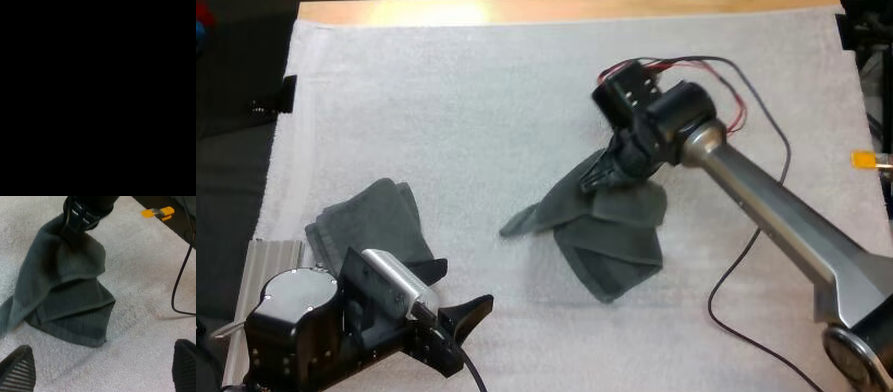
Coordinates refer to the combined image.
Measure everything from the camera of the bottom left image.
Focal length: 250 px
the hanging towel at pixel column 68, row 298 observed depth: 0.469 m.
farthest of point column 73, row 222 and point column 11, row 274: Point column 11, row 274.
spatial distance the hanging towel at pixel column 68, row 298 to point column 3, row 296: 0.116 m.
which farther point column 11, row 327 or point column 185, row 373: Point column 11, row 327.
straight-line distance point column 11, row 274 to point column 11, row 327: 0.116 m.
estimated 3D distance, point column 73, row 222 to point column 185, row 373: 0.252 m.
